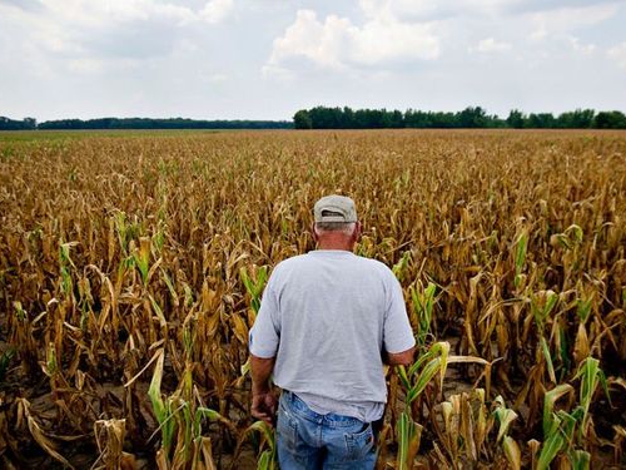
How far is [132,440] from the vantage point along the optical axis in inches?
96.1

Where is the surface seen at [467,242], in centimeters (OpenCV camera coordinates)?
(144, 7, 404)

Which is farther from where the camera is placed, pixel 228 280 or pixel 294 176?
pixel 294 176

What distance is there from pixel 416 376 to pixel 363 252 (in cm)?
134

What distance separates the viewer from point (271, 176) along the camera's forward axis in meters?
8.56

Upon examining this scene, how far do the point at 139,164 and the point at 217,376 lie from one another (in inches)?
339

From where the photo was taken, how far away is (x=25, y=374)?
3096mm

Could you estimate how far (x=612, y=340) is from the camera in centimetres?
270

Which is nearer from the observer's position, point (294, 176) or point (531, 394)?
point (531, 394)

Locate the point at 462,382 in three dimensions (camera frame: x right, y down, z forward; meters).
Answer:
(1.06, 1.04, 3.05)

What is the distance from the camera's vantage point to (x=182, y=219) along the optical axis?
17.7 feet

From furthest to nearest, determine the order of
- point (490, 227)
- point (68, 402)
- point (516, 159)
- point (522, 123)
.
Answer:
point (522, 123), point (516, 159), point (490, 227), point (68, 402)

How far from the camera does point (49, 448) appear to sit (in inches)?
83.1

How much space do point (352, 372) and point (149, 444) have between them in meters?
1.46

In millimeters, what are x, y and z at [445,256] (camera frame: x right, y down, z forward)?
(1288, 207, 4221)

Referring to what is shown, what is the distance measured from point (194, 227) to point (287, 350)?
3427 millimetres

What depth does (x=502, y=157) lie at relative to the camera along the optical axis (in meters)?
11.5

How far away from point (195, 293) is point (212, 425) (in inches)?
51.1

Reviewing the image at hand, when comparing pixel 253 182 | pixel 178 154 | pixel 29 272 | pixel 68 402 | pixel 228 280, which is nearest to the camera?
pixel 68 402

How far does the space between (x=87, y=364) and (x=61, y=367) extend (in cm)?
15

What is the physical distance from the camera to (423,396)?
250cm

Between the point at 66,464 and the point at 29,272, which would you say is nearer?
the point at 66,464

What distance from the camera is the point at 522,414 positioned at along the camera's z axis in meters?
2.67
